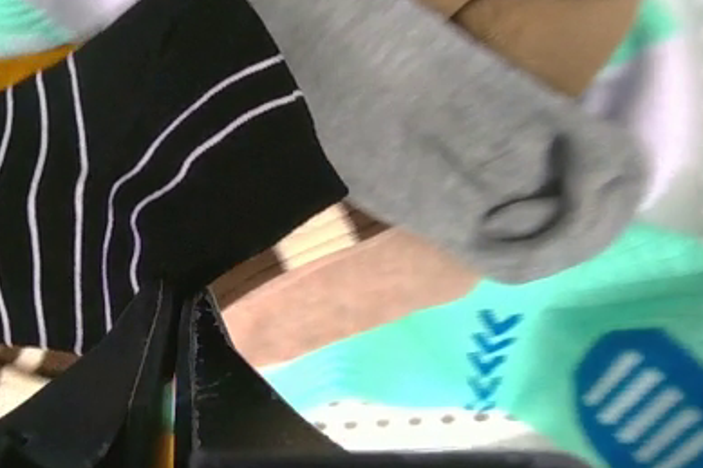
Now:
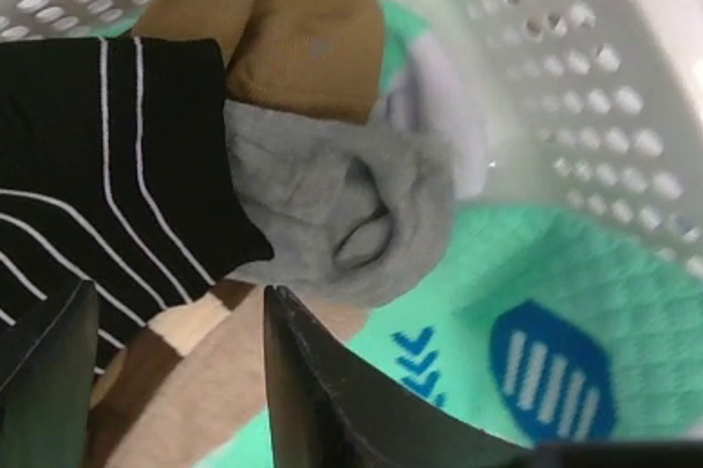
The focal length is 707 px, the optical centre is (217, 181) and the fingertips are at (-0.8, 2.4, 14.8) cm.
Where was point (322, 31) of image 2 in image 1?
out of view
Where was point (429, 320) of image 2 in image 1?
[522, 309]
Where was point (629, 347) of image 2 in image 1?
out of view
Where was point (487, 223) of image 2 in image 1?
[645, 242]
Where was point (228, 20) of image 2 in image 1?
out of view
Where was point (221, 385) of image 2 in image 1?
[305, 307]
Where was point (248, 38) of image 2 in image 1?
out of view
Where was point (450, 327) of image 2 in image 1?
[540, 322]
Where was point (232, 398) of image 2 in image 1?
[310, 322]
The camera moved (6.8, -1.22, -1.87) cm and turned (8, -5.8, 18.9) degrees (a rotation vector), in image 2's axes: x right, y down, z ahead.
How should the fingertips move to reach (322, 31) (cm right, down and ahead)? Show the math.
Match in image 1: out of view, so can't triangulate
Estimated depth ≈ 20.2 cm
Right of the camera = (x - centre x) × depth / focal length = (322 - 217) × 20.2 / 707 = 3.0 cm
Down from the camera = (y - centre y) × depth / focal length = (31 - 181) × 20.2 / 707 = -4.3 cm
Offset = (right, down, depth) - fingertips = (3.0, -4.3, 20.2) - (-0.8, 2.4, 14.8) = (3.8, -6.7, 5.4) cm
Between the fingers? no
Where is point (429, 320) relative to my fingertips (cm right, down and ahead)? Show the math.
Match in image 1: (522, 309)
Lens distortion: small
With the camera's turn undone = (522, 309) rotated by (-8, 5.8, -18.9) degrees = (664, 294)
Shift in x = 664 - 429 = 235 px
Pixels from centre = 664 - 217 = 447 px
Depth = (focal length × move right - pixels from centre × move ahead) / shift = (707 × 6.8 - 447 × (-1.87)) / 235 = (4807.6 - (-835.89)) / 235 = 5643.49 / 235 = 24.0 cm
Right of the camera = (x - centre x) × depth / focal length = (429 - 217) × 24.0 / 707 = 7.2 cm
Down from the camera = (y - centre y) × depth / focal length = (320 - 181) × 24.0 / 707 = 4.7 cm
Offset = (right, down, depth) - fingertips = (7.2, 4.7, 24.0) - (-0.8, 2.4, 14.8) = (8.0, 2.3, 9.2) cm
Between the fingers? no
